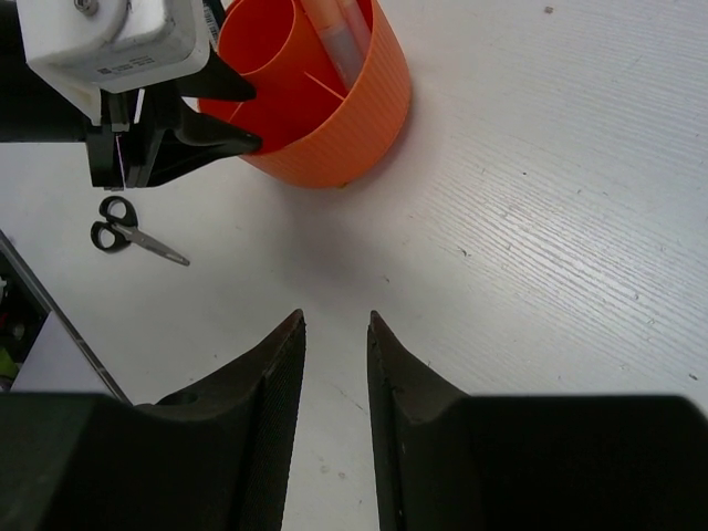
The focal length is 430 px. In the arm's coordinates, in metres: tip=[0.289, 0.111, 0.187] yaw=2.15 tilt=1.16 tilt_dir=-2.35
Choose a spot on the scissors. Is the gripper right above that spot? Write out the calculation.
Scissors: pixel (124, 227)
Spot straight below the gripper: (452, 347)
Offset right in the image ≈ -0.353 m
Offset up in the image ≈ 0.136 m
Image right, in the arm's axes = (cos(yaw), sin(yaw)) = (cos(2.15), sin(2.15)) = (-0.547, 0.837)
Image up, in the arm's axes = (-sin(yaw), cos(yaw)) = (-0.837, -0.547)
Move = offset right · image right + offset up · image up = -0.353 · (-0.547, 0.837) + 0.136 · (-0.837, -0.547) = (0.079, -0.370) m
Target = tip + move = (0.289, 0.111) + (0.079, -0.370) = (0.368, -0.259) m
Length of the move = √(0.079² + (-0.370)²) = 0.378 m
Lined up (within 0.02 m)? 0.378 ≥ 0.02, so no
